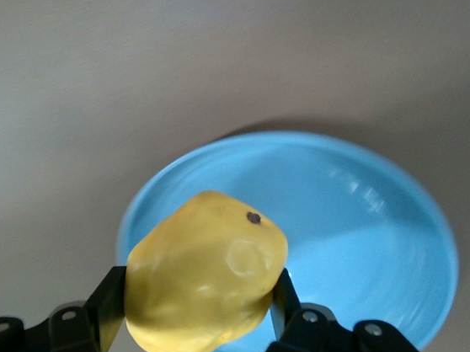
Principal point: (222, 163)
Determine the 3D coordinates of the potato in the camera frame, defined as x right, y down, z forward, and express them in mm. (-7, 46, 124)
